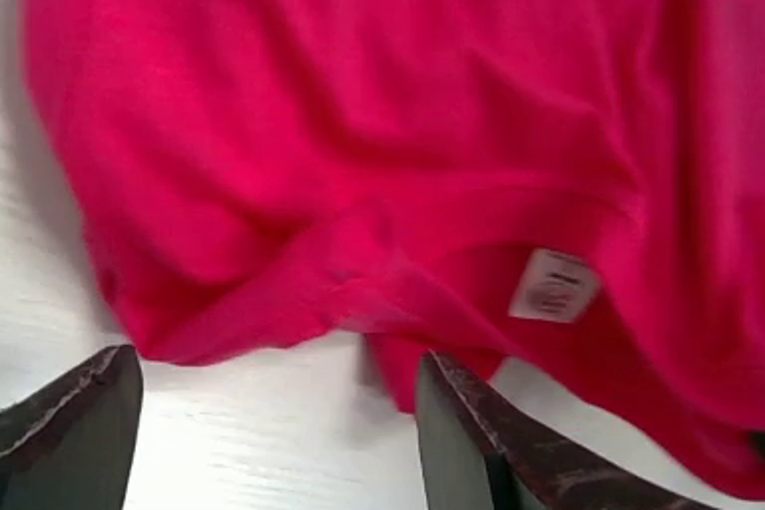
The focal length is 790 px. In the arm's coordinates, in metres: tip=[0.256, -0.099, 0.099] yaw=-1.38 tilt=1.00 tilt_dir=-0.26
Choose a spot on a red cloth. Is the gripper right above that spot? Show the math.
Red cloth: at (259, 28)
Where the gripper would land: (138, 334)
Error right in the picture ≈ 0.026 m
Error up in the picture ≈ 0.080 m
Picture right, in the arm's axes = (cos(yaw), sin(yaw)) = (cos(-1.38), sin(-1.38)) = (0.190, -0.982)
Picture up, in the arm's axes = (-sin(yaw), cos(yaw)) = (0.982, 0.190)
Move = error right × picture right + error up × picture up = 0.026 × (0.190, -0.982) + 0.080 × (0.982, 0.190) = (0.084, -0.010) m
Target = tip + move = (0.256, -0.099) + (0.084, -0.010) = (0.340, -0.109) m
Length of the move = √(0.084² + (-0.010)²) = 0.085 m
Lined up (within 0.02 m)? 0.085 ≥ 0.02, so no
